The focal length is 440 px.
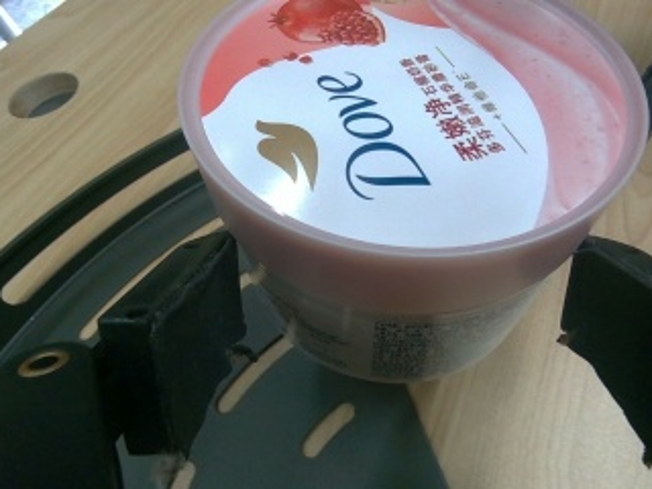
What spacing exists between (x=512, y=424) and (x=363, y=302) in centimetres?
12.4

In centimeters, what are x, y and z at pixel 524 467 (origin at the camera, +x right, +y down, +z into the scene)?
(7.2, 8.1, 15.5)

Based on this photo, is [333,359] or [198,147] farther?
[333,359]

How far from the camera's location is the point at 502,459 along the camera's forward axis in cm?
15.7

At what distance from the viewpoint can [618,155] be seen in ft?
0.23

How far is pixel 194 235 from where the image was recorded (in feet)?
0.78

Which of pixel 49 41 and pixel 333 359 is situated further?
pixel 49 41

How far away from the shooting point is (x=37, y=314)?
0.22m

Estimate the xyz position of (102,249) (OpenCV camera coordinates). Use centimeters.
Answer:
(-11.5, 0.3, 23.8)

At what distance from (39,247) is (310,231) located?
193 millimetres

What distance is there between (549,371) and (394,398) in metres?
0.06

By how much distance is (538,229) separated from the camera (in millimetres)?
63

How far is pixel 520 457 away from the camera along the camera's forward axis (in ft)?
0.51

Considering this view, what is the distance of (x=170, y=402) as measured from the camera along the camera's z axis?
0.07 meters

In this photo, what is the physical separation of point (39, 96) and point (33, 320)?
0.20m

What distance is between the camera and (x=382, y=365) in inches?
3.93

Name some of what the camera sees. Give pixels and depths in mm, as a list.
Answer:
- pink tub (410, 151): 72 mm
